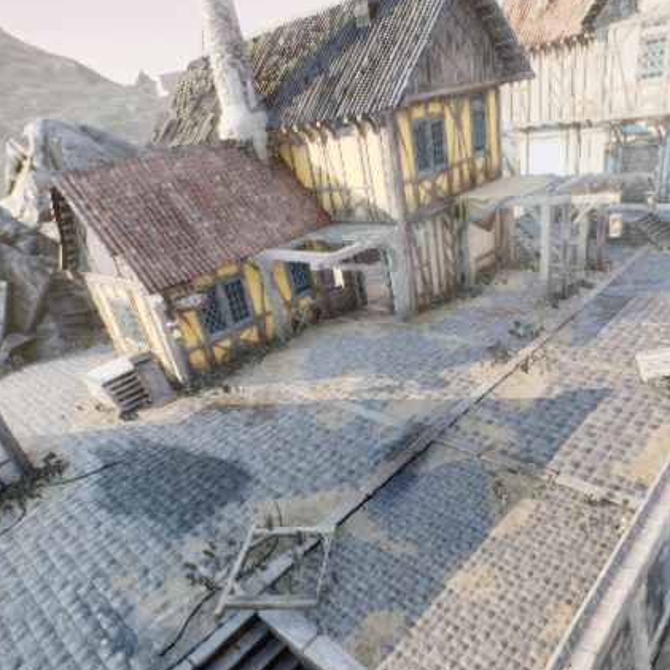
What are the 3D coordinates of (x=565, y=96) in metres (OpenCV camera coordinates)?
(9.63, -9.71, 21.89)

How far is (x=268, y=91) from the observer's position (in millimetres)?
17634

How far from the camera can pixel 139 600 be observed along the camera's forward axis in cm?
772

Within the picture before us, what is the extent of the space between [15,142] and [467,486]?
2065 cm

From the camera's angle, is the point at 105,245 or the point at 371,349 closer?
the point at 105,245

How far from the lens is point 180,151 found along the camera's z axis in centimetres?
1574

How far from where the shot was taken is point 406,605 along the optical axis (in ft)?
21.8

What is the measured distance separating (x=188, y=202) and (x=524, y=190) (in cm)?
966

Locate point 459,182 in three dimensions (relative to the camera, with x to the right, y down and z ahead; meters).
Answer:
(4.02, -4.76, 16.75)

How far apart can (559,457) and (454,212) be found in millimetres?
10021

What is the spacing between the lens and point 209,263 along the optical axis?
14252mm

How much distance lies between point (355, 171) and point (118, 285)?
740cm

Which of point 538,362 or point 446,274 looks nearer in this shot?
point 538,362

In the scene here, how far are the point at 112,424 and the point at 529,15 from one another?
22663 millimetres

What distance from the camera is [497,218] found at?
61.7ft

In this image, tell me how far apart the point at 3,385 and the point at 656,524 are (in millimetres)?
19033

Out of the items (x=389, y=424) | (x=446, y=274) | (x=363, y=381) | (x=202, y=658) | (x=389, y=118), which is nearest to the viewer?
(x=202, y=658)

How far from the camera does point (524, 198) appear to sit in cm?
1496

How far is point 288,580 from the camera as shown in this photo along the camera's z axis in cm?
705

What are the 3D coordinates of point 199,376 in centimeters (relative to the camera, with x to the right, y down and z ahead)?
(-380, 126, 1476)

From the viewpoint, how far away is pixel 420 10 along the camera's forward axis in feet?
46.6

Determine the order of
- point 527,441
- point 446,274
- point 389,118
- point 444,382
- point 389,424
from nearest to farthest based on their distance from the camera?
point 527,441, point 389,424, point 444,382, point 389,118, point 446,274

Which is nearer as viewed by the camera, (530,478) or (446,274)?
(530,478)
